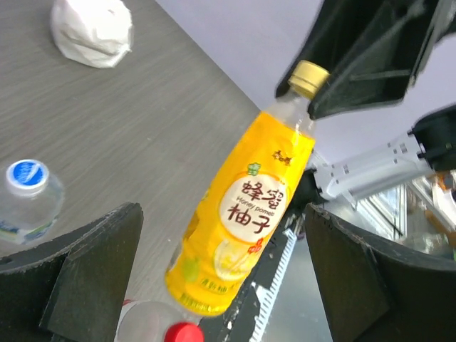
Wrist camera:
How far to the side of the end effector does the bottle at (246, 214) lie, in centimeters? 1.7 cm right
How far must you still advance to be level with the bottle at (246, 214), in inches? 1.1 in
